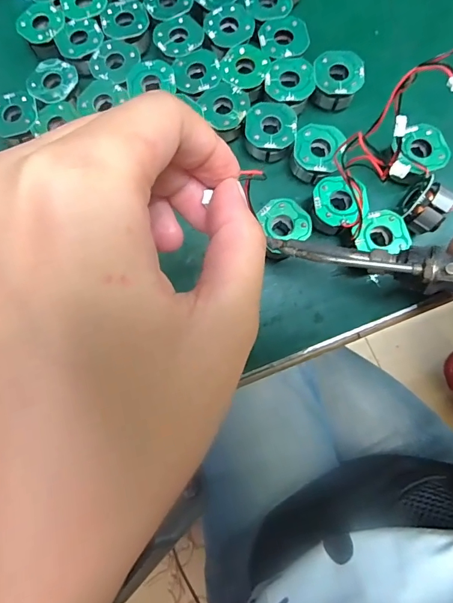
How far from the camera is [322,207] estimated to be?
22.0 cm

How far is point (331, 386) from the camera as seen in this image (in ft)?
1.40

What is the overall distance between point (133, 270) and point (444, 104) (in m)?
0.28

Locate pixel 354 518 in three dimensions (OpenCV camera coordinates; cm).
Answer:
(11.6, 19.7, 37.3)

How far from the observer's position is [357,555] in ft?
0.74

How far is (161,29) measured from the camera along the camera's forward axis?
24.0cm

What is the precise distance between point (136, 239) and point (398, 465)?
39.2 centimetres

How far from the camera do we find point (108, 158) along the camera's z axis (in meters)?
0.07

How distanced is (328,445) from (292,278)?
226 millimetres

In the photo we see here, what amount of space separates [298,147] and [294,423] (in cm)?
25.8

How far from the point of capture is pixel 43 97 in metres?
0.23

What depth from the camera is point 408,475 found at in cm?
37.5

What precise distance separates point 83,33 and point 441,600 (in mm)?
376

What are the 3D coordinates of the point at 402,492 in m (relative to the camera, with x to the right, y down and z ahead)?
(0.159, 0.172, 0.371)

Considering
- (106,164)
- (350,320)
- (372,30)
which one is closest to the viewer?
(106,164)

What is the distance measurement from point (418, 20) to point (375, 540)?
0.34 meters

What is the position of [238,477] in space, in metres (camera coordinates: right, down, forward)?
(0.010, 0.160, 0.366)

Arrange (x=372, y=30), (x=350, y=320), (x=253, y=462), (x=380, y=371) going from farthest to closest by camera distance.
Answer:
(x=380, y=371) → (x=253, y=462) → (x=372, y=30) → (x=350, y=320)

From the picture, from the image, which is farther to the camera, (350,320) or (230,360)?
(350,320)

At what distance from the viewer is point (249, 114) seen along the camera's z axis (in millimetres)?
230

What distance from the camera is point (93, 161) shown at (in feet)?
0.22

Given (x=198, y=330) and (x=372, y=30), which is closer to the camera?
(x=198, y=330)

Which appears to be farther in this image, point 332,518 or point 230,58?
point 332,518
